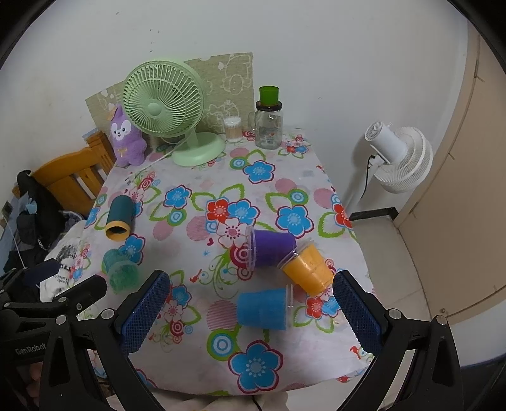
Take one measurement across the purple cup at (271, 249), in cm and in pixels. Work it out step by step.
Actual size ~ 5.7 cm
Opposite edges: (270, 231), (272, 266)
Apparent size = sqrt((272 - 270)**2 + (266 - 231)**2) = 35 px
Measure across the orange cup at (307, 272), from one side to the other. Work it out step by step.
Actual size ~ 6.1 cm
Opposite edges: (295, 284), (324, 258)
Apparent size = sqrt((324 - 295)**2 + (284 - 258)**2) = 39 px
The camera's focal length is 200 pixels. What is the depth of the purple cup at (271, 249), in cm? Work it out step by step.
Distance = focal length * actual size / apparent size = 200 * 5.7 / 35 = 32.6 cm
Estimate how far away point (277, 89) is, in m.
0.431
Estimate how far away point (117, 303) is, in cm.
30.3
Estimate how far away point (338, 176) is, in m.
0.880
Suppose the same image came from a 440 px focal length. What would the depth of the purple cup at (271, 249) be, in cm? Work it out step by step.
Distance = focal length * actual size / apparent size = 440 * 5.7 / 35 = 71.7 cm
